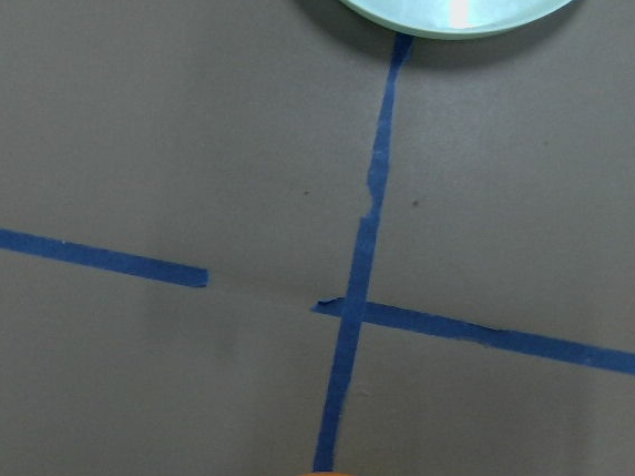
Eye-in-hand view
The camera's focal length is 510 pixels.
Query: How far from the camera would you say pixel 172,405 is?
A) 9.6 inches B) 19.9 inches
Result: A) 9.6 inches
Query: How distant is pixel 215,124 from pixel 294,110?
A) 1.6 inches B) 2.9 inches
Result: A) 1.6 inches
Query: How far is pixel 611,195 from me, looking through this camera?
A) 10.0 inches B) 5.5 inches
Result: A) 10.0 inches
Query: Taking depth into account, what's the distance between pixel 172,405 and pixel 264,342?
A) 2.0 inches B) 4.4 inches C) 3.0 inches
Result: A) 2.0 inches
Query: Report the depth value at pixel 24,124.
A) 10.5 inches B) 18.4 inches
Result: A) 10.5 inches
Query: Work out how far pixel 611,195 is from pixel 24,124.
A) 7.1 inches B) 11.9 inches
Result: B) 11.9 inches
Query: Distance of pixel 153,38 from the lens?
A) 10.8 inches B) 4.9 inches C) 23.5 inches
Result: A) 10.8 inches
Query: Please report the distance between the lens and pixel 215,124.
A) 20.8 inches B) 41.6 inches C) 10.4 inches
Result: C) 10.4 inches
